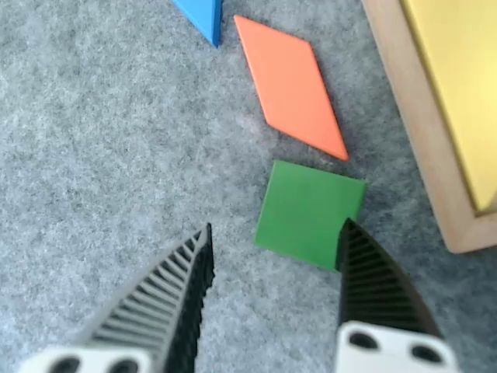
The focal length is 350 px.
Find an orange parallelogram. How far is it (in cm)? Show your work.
Position in the image: (290, 88)
Endpoints: (259, 98), (321, 77)
Apparent size = √((321 - 259)² + (98 - 77)²) = 65 px
Real size ≈ 2.5 cm
Distance = focal length · real size / apparent size = 350 · 2.5 / 65 = 13.5 cm
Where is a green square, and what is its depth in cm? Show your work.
Position in the image: (307, 203)
Endpoints: (297, 258), (321, 171)
Apparent size = √((321 - 297)² + (258 - 171)²) = 90 px
Real size ≈ 3.5 cm
Distance = focal length · real size / apparent size = 350 · 3.5 / 90 = 13.6 cm
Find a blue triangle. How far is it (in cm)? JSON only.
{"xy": [203, 13], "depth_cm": 14.9}
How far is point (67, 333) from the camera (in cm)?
17.5
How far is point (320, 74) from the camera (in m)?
0.135
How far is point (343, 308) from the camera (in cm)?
8.5
